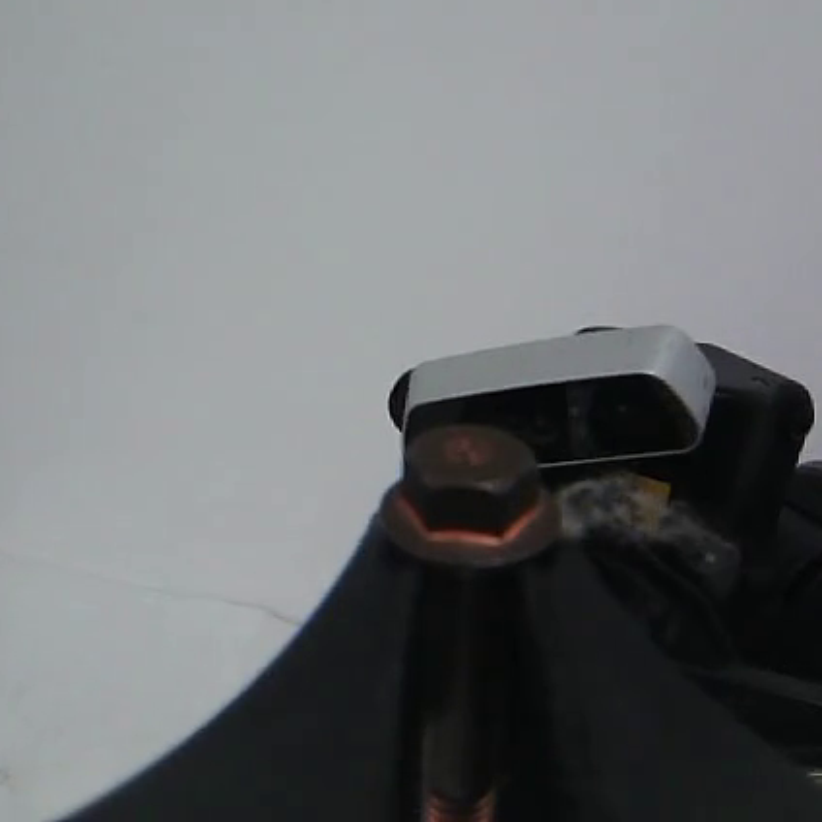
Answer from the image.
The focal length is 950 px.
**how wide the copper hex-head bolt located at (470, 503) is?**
1.7 centimeters

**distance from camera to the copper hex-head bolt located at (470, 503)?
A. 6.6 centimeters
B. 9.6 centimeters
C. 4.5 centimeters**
B.

